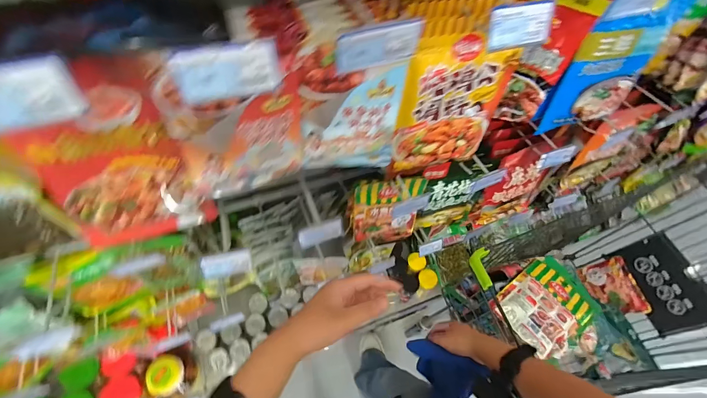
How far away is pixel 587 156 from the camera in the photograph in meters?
0.951

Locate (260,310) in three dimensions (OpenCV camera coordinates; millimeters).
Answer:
(-318, 382, 1082)

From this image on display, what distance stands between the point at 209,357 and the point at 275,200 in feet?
1.791

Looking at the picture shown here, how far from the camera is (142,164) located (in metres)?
0.368

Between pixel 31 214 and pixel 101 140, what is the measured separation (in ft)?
1.117

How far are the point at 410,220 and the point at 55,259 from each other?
0.753m

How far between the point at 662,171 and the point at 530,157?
112.1 cm

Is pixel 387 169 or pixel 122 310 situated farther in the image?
pixel 122 310

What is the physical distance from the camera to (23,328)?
2.138 ft

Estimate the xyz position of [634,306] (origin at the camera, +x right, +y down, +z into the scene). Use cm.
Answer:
(80.5, 30.9, 90.8)

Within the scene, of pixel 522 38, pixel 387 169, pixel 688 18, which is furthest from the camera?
pixel 688 18

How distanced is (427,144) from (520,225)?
109.2cm

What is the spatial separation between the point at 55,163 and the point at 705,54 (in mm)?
1097

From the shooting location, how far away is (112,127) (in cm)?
33.5

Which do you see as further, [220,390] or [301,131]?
[301,131]

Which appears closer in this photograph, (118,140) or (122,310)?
(118,140)

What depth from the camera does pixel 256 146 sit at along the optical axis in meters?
0.403

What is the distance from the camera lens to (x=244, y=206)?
1.006m

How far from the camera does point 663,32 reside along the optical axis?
1.728 feet

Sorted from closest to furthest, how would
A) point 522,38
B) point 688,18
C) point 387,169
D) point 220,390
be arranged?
point 220,390, point 522,38, point 387,169, point 688,18

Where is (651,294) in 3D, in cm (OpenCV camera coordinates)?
(82.8, 26.6, 88.2)

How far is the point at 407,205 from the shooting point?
2.045 feet

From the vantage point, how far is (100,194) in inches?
14.76
